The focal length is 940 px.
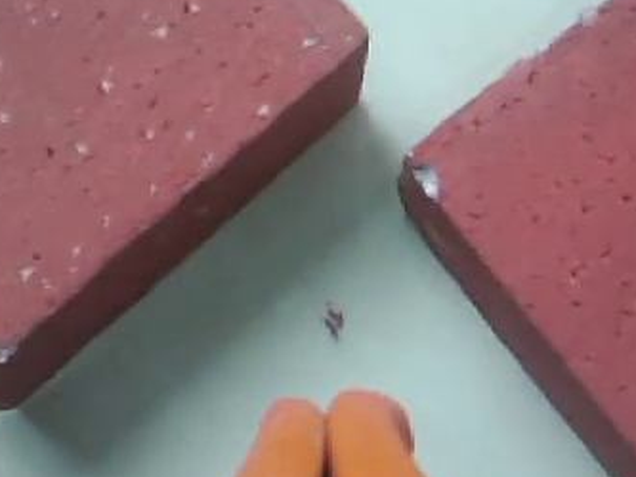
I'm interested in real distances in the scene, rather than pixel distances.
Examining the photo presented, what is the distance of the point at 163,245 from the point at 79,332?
0.101ft

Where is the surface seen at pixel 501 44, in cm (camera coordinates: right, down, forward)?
(4.9, -5.2, 24.9)

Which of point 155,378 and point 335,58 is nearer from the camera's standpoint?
point 335,58

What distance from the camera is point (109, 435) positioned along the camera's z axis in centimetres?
23.7

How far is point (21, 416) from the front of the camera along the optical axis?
0.239 m

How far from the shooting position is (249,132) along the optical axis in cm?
19.7

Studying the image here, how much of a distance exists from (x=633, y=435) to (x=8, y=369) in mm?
130

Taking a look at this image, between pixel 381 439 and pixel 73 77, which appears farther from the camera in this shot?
pixel 73 77

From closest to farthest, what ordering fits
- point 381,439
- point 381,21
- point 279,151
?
point 381,439
point 279,151
point 381,21

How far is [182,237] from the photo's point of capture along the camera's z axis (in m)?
0.221

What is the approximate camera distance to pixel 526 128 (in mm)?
199

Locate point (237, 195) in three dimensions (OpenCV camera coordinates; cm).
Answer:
(-2.0, -1.1, 22.9)

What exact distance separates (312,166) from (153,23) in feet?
0.204

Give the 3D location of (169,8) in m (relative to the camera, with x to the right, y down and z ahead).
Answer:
(-0.032, -0.049, 0.201)

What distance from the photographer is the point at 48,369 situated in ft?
0.756

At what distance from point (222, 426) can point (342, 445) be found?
0.140m

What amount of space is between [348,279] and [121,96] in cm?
7.7

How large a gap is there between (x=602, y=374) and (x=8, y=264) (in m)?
0.124

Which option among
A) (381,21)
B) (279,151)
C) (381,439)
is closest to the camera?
(381,439)

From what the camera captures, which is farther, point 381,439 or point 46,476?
point 46,476

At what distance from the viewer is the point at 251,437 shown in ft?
0.776

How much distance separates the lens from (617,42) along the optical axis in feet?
0.660

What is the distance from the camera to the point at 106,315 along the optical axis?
228 mm
